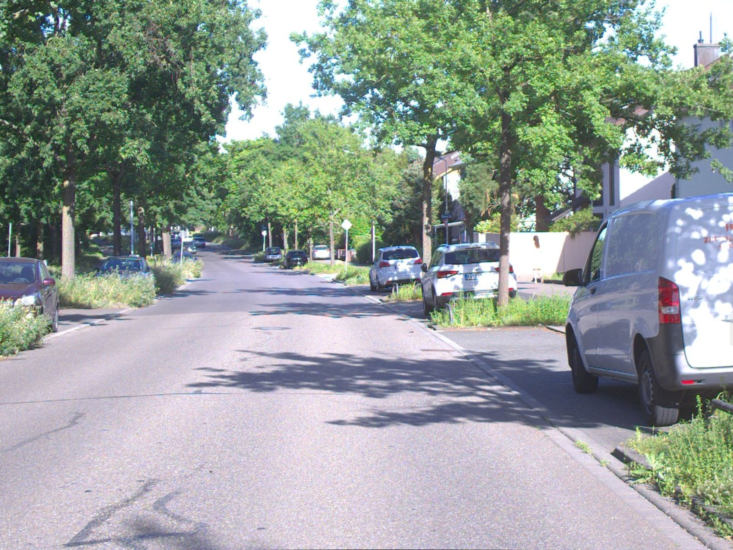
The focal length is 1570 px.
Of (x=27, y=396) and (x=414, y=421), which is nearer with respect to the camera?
(x=414, y=421)

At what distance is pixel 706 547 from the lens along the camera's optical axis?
26.5ft

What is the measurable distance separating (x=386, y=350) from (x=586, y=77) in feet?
22.6

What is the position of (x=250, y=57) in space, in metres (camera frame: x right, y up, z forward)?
(-3.14, 5.86, 42.75)

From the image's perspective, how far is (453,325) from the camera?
29.6m

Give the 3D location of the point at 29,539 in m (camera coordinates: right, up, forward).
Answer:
(-1.76, -1.37, 8.21)

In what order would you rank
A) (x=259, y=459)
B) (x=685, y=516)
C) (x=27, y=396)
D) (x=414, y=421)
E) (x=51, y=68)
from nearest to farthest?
1. (x=685, y=516)
2. (x=259, y=459)
3. (x=414, y=421)
4. (x=27, y=396)
5. (x=51, y=68)

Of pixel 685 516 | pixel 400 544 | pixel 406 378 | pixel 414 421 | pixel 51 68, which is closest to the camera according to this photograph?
pixel 400 544

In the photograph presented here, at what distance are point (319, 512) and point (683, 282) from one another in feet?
14.8

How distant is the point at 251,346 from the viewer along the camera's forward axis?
2439 centimetres

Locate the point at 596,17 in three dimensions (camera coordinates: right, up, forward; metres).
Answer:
(4.23, 4.70, 28.83)

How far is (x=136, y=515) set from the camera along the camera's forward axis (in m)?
8.95

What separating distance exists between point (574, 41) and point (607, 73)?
1442mm

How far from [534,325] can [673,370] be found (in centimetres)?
1604

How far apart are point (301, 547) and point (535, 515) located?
165 cm

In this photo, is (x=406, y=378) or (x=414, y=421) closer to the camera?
(x=414, y=421)

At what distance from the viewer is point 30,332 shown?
2418 centimetres

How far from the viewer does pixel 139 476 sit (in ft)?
34.3

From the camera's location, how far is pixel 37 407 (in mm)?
15857

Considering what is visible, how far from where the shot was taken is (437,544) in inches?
325

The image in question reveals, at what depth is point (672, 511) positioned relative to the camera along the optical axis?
30.2 feet

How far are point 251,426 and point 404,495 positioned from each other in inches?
152
